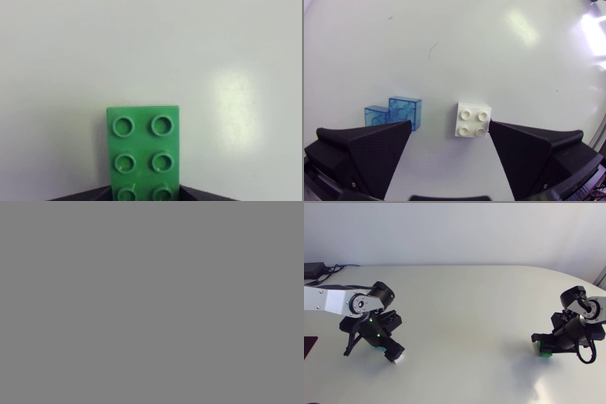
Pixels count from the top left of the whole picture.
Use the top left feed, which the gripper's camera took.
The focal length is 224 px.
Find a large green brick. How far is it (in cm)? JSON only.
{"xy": [142, 163], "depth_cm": 10.2}
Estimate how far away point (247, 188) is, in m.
0.123
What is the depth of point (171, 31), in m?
0.125
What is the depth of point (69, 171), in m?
0.125
